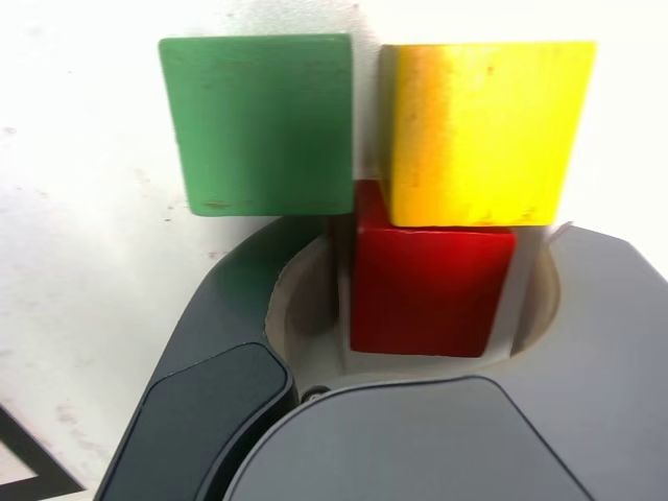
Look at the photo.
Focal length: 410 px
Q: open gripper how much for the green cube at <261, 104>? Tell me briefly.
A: 0.038 metres
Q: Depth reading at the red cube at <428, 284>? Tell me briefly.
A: 0.110 metres from the camera.
